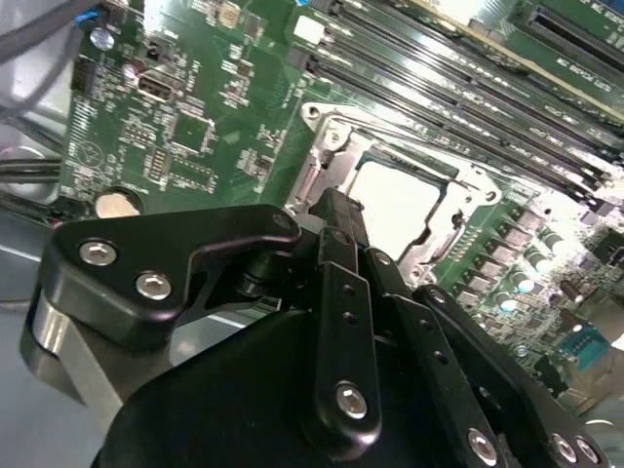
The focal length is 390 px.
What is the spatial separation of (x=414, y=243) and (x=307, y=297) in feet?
0.363

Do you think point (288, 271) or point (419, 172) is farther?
point (419, 172)

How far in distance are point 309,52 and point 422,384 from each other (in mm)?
120

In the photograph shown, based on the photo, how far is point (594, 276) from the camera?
21.3 centimetres

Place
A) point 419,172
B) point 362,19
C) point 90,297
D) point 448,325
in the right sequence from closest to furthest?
point 90,297 < point 448,325 < point 362,19 < point 419,172

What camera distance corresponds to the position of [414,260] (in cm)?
19.4

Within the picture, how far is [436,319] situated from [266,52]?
122 mm

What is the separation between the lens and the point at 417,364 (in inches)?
3.18

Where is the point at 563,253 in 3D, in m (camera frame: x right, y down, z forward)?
(0.135, 0.012, 0.205)

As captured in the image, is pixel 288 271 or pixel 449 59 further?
pixel 449 59

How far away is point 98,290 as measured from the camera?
0.212ft

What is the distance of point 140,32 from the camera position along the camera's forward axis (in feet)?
0.500

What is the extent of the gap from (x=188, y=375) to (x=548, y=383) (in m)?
0.249

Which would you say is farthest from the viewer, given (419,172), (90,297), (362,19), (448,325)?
(419,172)

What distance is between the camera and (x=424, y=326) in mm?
94

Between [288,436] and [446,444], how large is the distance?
2.7 centimetres

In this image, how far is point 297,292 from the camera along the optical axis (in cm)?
10.7

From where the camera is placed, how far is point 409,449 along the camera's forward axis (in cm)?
6.7

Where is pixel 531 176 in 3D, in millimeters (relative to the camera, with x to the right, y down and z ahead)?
(105, -26, 182)

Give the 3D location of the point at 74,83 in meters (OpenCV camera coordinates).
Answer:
(-0.097, -0.061, 0.158)

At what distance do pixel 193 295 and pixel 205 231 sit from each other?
0.016 metres

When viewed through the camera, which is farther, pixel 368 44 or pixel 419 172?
pixel 419 172

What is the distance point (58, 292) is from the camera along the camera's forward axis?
6.6 centimetres
